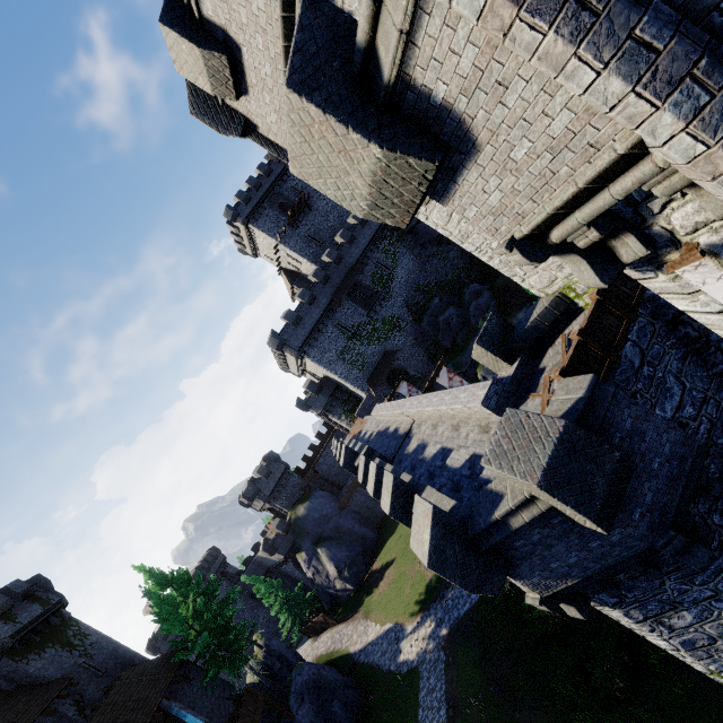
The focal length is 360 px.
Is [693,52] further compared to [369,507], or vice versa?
[369,507]

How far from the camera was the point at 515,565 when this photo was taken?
8398 mm

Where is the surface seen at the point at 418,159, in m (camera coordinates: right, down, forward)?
(0.61, -2.15, 3.85)

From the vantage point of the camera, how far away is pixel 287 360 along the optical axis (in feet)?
163

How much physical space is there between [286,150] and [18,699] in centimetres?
3700

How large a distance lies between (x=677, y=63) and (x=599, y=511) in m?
6.43

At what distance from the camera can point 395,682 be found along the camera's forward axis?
26062mm

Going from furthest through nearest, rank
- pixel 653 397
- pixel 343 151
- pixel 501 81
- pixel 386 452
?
pixel 386 452, pixel 653 397, pixel 343 151, pixel 501 81

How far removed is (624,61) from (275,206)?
5257 cm

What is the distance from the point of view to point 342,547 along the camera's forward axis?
43.8 meters

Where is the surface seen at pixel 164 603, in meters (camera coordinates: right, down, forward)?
(-15.39, 18.92, 28.22)

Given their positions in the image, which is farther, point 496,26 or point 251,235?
point 251,235

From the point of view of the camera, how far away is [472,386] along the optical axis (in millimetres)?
13078

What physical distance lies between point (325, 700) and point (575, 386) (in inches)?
1260

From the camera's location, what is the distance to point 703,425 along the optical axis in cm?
870

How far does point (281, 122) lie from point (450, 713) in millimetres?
27739

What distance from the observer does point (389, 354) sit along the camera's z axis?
42312 mm

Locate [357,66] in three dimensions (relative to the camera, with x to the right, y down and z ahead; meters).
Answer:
(-0.04, -3.02, 3.70)

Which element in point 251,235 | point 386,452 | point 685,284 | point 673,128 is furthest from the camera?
point 251,235

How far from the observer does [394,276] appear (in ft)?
146

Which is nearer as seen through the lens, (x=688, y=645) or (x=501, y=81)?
(x=501, y=81)

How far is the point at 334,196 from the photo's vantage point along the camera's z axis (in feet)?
16.2

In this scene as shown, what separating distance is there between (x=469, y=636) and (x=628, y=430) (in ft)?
69.8
